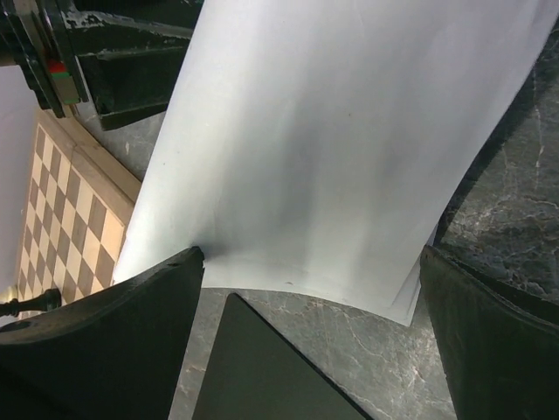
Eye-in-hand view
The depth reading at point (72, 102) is 19.0 centimeters.
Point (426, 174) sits 13.1 centimeters from the camera.
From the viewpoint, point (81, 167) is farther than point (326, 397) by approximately 15.7 centimeters.
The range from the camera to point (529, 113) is 12.2 centimeters.
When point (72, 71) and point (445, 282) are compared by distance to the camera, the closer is point (445, 282).
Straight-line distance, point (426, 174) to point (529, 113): 4.0 centimeters.
